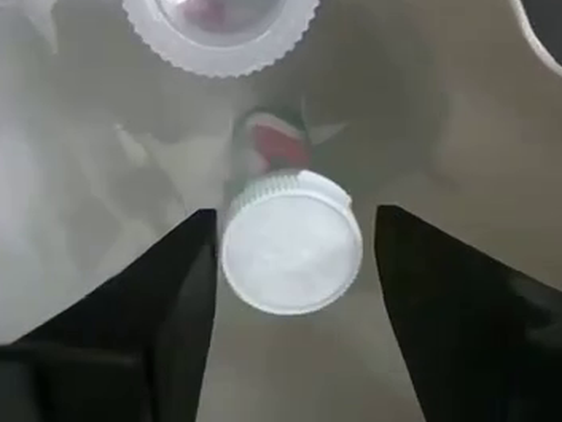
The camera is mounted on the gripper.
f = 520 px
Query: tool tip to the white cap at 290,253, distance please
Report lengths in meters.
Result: About 0.016 m.
